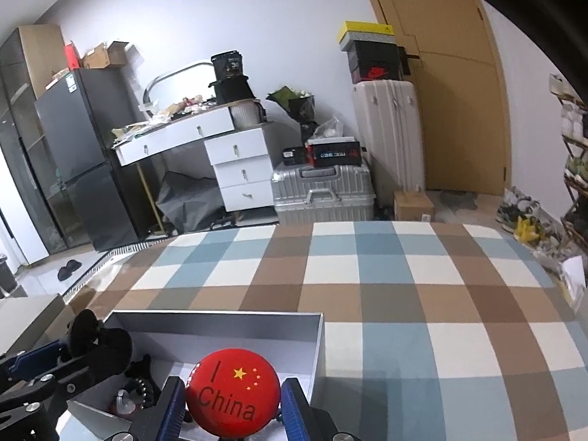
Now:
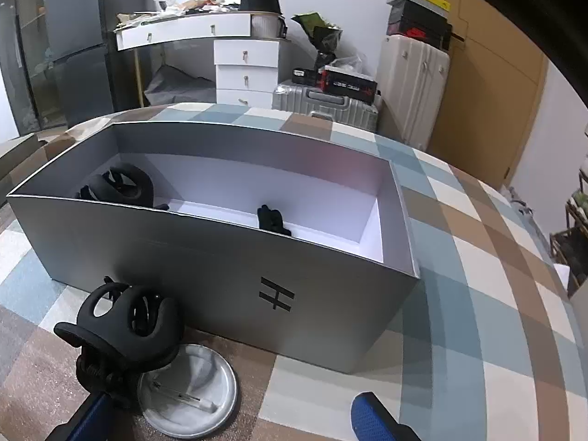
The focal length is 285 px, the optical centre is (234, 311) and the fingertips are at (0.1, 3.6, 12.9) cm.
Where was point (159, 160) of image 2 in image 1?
[157, 339]
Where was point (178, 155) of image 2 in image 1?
[170, 334]
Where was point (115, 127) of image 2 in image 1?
[115, 316]
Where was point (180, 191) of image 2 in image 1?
[180, 357]
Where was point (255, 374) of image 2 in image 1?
out of view
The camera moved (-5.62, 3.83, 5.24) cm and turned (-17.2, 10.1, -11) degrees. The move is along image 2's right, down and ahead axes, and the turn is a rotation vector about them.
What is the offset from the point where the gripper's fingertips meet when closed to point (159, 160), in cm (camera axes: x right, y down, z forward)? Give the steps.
In image 1: (157, 339)
Lens distortion: too large to triangulate
Estimated depth ~ 17.0 cm
Right of the camera ~ -5.1 cm
Down from the camera ~ -10.3 cm
Offset = (right, down, depth) - fingertips = (-5.1, -10.3, 17.0) - (0.1, 3.6, 12.9) = (-5.2, -13.9, 4.1) cm
Is that point where the fingertips would close? no
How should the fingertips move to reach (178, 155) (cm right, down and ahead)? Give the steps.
In image 1: (170, 334)
Lens distortion: too large to triangulate
Estimated depth ~ 16.3 cm
Right of the camera ~ -3.6 cm
Down from the camera ~ -10.1 cm
Offset = (right, down, depth) - fingertips = (-3.6, -10.1, 16.3) - (0.1, 3.6, 12.9) = (-3.7, -13.7, 3.4) cm
Is that point where the fingertips would close? no
